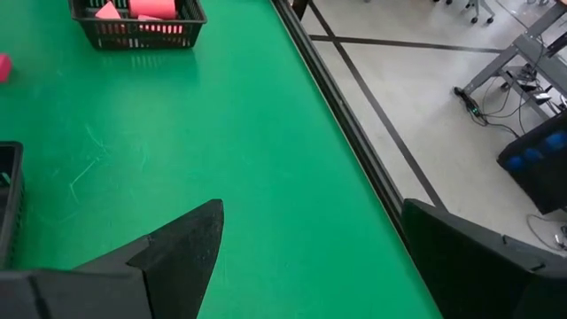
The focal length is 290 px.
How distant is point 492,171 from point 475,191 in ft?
1.026

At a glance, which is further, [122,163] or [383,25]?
[383,25]

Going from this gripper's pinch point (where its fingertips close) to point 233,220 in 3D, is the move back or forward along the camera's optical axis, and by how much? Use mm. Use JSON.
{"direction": "forward", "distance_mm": 195}

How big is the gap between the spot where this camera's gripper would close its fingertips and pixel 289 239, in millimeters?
214

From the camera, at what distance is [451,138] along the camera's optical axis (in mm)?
2015

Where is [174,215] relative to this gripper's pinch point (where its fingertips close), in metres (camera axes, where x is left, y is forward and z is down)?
(0.122, 0.179, 0.036)

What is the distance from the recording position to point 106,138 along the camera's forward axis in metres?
0.308

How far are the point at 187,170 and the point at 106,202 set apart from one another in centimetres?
8.2

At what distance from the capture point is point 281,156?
14.58 inches

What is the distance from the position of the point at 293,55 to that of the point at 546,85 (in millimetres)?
2910

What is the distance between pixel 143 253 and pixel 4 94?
14.27 inches

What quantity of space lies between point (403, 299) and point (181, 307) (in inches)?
12.22

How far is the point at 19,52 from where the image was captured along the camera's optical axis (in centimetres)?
32.9

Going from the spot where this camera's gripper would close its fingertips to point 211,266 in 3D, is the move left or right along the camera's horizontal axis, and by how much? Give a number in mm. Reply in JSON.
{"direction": "left", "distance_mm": 35}

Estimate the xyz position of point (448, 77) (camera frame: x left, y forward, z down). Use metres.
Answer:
(-1.417, 2.494, -0.733)

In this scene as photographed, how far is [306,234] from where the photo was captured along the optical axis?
32.2 cm

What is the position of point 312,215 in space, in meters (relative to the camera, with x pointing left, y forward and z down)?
(-0.031, 0.338, 0.063)

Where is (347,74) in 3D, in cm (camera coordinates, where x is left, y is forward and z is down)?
(-43.1, 201.3, -60.6)

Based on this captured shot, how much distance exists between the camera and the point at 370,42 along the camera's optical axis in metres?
2.378

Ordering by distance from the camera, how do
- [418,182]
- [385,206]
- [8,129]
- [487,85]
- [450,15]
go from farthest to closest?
[450,15], [487,85], [418,182], [385,206], [8,129]

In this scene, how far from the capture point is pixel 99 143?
302 millimetres

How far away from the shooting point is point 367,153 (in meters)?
0.401

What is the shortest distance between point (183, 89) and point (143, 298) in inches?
14.14

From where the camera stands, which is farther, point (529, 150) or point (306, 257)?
point (529, 150)

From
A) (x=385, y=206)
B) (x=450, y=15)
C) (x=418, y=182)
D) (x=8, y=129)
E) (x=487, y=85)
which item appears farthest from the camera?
(x=450, y=15)

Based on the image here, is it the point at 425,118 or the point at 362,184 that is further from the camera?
the point at 425,118

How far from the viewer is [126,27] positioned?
1.146 ft
